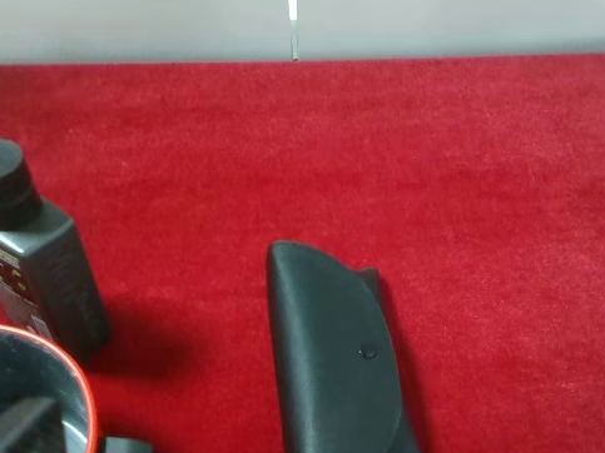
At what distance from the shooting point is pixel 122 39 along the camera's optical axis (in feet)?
2.207

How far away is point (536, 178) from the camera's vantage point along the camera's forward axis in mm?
548

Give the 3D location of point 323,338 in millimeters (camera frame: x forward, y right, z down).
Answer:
(409, 11, 60)

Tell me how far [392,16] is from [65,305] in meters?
0.392

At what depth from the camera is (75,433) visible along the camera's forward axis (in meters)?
0.408

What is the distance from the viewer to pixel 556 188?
540 millimetres

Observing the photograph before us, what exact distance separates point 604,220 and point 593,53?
20.5cm

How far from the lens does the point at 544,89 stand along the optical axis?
621mm

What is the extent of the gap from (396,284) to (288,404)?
0.125m

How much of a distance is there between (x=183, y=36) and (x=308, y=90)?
0.128 metres

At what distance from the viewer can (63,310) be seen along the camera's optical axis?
1.349 feet

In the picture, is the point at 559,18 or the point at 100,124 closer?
the point at 100,124

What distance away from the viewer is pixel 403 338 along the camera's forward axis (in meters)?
0.452

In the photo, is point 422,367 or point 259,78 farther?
point 259,78

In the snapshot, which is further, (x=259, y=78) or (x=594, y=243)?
(x=259, y=78)

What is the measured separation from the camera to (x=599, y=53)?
0.656m

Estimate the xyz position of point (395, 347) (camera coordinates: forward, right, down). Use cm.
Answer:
(44.7, 5.5, 7.1)

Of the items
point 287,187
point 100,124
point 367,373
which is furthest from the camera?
point 100,124

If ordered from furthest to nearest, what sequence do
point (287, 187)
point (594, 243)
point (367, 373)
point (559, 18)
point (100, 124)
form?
point (559, 18), point (100, 124), point (287, 187), point (594, 243), point (367, 373)

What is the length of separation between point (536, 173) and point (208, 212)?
0.237m

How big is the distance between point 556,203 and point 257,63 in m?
0.278

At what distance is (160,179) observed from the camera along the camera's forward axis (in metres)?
0.556

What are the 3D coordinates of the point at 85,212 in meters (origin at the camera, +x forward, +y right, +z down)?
(0.535, -0.150, -0.010)
